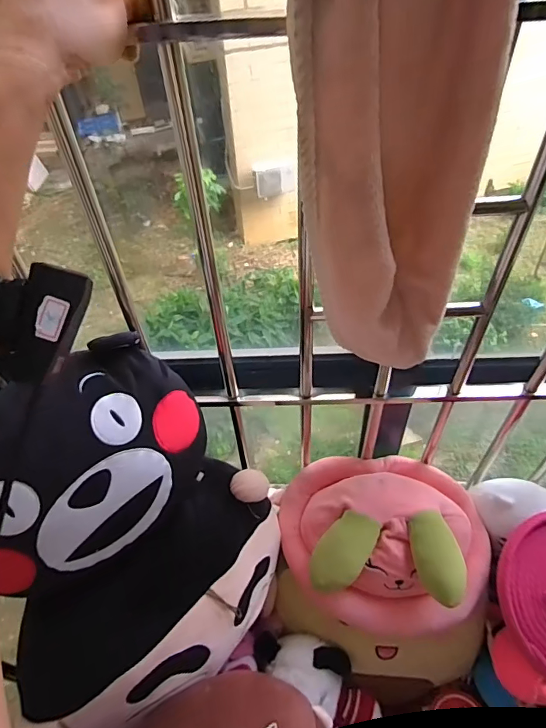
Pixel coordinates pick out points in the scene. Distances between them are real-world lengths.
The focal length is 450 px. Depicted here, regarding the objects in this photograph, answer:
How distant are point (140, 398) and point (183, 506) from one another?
179 millimetres

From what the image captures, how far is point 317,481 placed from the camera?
81.4 cm

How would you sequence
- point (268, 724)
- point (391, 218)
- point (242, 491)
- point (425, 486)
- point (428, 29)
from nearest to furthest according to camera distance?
point (428, 29), point (391, 218), point (268, 724), point (242, 491), point (425, 486)

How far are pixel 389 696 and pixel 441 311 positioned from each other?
0.693 meters

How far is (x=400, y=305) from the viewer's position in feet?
1.501

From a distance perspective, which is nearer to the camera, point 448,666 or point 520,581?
point 520,581

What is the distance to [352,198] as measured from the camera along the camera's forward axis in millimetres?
348

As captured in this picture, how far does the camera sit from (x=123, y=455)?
1.752 ft

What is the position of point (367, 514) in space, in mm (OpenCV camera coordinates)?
(150, 239, 721)

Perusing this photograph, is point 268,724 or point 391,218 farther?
point 268,724

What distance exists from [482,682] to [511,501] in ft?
1.119

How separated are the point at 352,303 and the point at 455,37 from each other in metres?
0.212

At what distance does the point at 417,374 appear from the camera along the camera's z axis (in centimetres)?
71.7

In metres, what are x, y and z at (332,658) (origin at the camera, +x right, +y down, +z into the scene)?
(0.100, 0.492, 0.756)

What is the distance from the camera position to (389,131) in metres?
0.351

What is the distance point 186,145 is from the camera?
416 millimetres

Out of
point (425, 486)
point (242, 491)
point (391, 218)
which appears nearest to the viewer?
point (391, 218)

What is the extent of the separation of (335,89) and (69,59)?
0.174 m

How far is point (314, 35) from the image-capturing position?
302 millimetres

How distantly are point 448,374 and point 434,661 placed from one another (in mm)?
519

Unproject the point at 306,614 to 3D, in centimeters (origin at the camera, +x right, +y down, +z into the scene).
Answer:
(5.8, 43.8, 79.2)

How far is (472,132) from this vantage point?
34.7cm

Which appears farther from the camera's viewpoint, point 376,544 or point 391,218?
point 376,544
